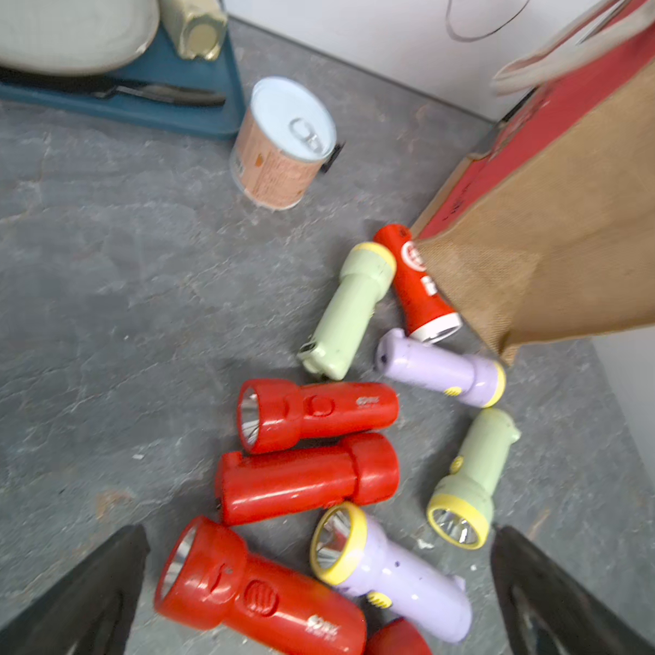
- To have a horizontal scan of the image reach the pale green flashlight seen at (x=462, y=499) only after the lilac flashlight seen at (x=360, y=563), should it begin at the right or left edge?
- Left
- Moving a pointer rightward across the image, is the lilac flashlight seen at (x=360, y=563) reached after the pale green flashlight seen at (x=462, y=499)?
- No
